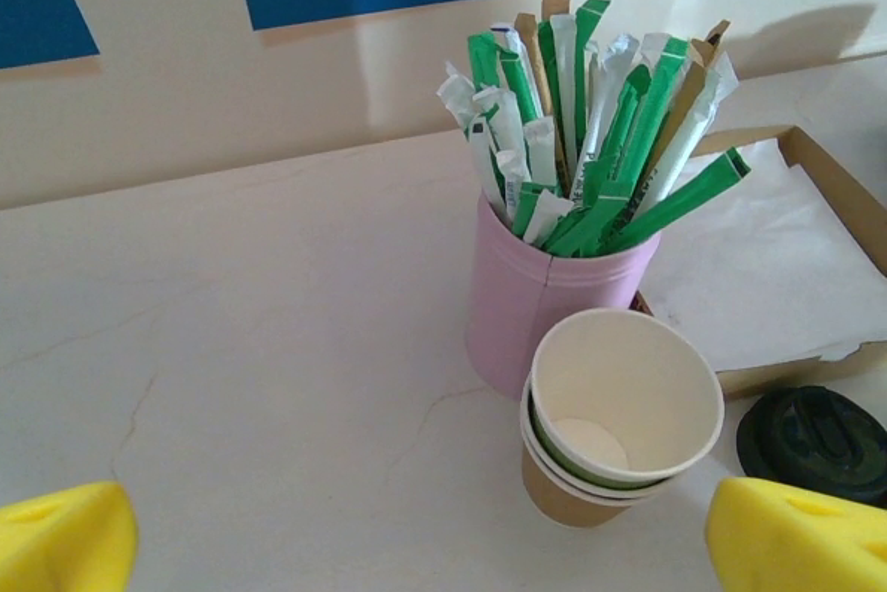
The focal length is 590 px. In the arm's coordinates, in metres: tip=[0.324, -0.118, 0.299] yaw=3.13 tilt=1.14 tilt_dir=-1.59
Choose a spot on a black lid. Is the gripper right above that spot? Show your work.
Black lid: at (808, 439)
Spot straight below the gripper: below the image
Gap right in the image ~ 0.241 m
Gap up in the image ~ 0.125 m
Image right, in the arm's axes = (cos(yaw), sin(yaw)) = (cos(3.13), sin(3.13)) = (-1.000, 0.012)
Image up, in the arm's axes = (-sin(yaw), cos(yaw)) = (-0.012, -1.000)
Move = gap right * image right + gap up * image up = 0.241 * (-1.000, 0.012) + 0.125 * (-0.012, -1.000) = (-0.242, -0.122) m
Target = tip + move = (0.324, -0.118) + (-0.242, -0.122) = (0.082, -0.240) m
Distance to move = sqrt((-0.242)**2 + (-0.122)**2) = 0.271 m
Lined up (within 0.02 m)? 0.271 >= 0.02, so no
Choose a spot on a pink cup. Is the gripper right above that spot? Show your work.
Pink cup: at (524, 290)
Spot straight below the gripper: below the image
Gap right in the image ~ 0.059 m
Gap up in the image ~ 0.174 m
Image right, in the arm's axes = (cos(yaw), sin(yaw)) = (cos(3.13), sin(3.13)) = (-1.000, 0.012)
Image up, in the arm's axes = (-sin(yaw), cos(yaw)) = (-0.012, -1.000)
Move = gap right * image right + gap up * image up = 0.059 * (-1.000, 0.012) + 0.174 * (-0.012, -1.000) = (-0.061, -0.173) m
Target = tip + move = (0.324, -0.118) + (-0.061, -0.173) = (0.263, -0.291) m
Distance to move = sqrt((-0.061)**2 + (-0.173)**2) = 0.183 m
Lined up (within 0.02 m)? 0.183 >= 0.02, so no
